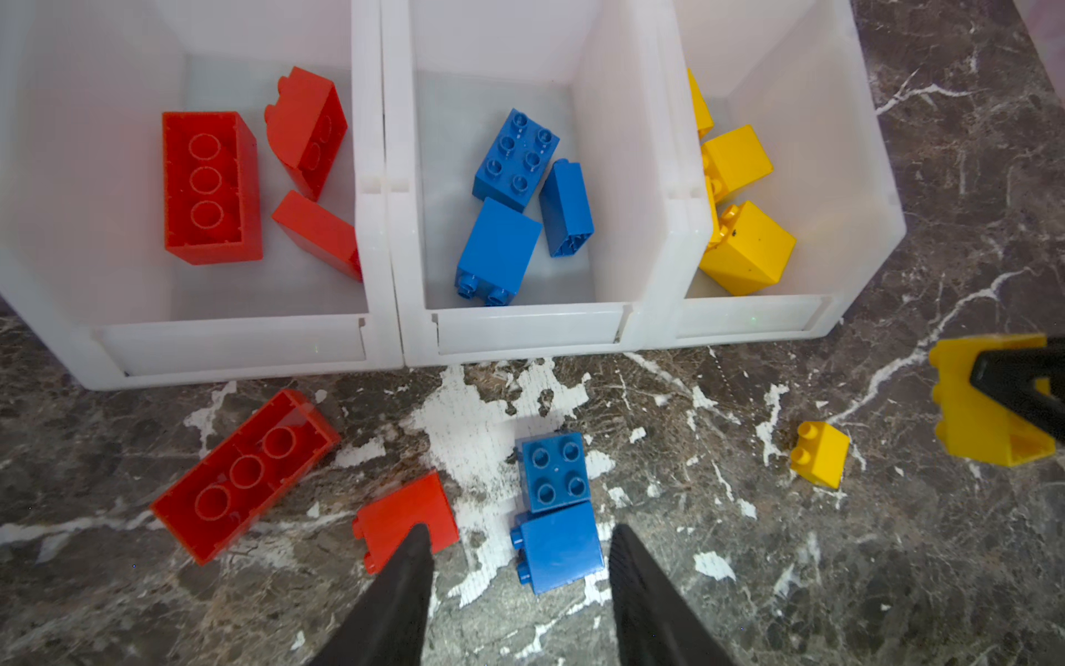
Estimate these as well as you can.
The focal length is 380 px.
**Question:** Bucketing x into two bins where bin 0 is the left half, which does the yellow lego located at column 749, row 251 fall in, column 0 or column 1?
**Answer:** Column 1

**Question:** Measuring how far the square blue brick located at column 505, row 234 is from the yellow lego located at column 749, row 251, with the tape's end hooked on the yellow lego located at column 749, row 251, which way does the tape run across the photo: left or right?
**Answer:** Left

